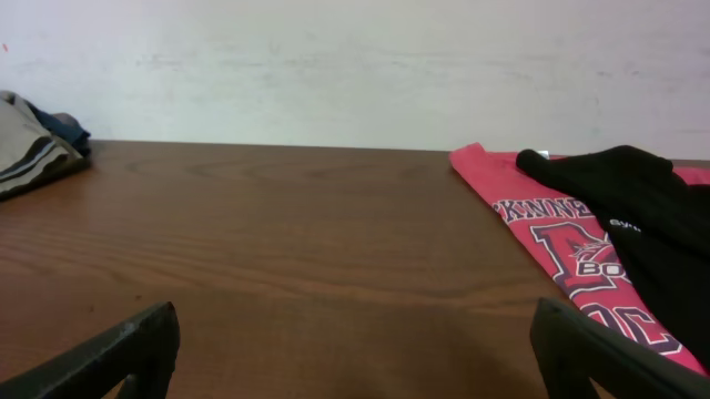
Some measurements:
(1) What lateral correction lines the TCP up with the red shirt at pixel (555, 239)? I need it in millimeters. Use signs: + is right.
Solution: +215
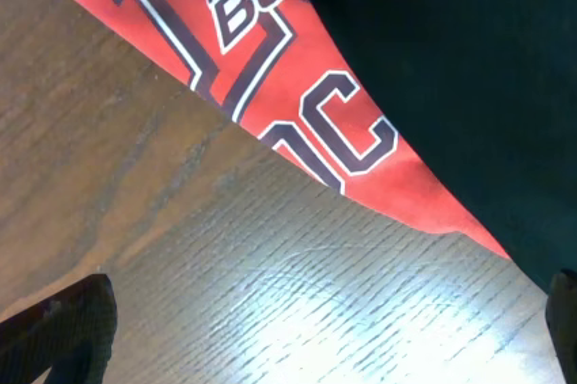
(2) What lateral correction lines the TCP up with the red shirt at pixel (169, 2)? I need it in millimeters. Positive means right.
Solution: -72
